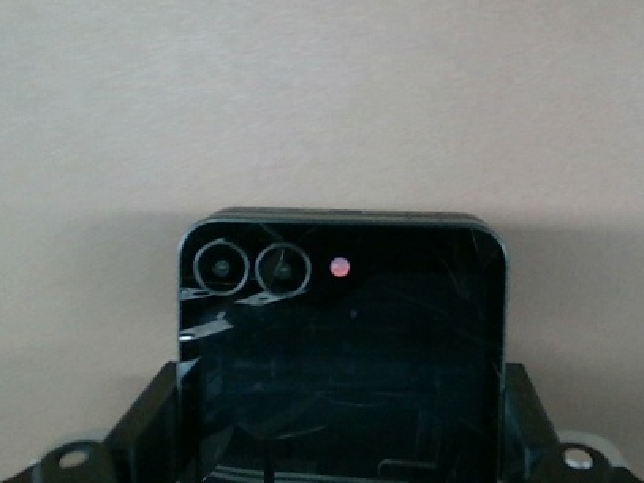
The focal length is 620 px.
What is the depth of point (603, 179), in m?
0.191
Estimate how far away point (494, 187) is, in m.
0.191
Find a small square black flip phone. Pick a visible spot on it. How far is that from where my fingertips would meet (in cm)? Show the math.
Where the fingertips would meet: pixel (344, 386), depth ~ 16.4 cm
Small square black flip phone: pixel (340, 338), depth ~ 13.5 cm
Ahead = object depth - fingertip depth = 13.5 - 16.4 = -2.9 cm
Right of the fingertips ~ 0.1 cm
Down from the fingertips ~ -2.2 cm
Total distance = sqrt(ahead**2 + right**2 + down**2) = sqrt((-2.9)**2 + 0.1**2 + (-2.2)**2) = 3.6 cm
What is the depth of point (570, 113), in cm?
18.8
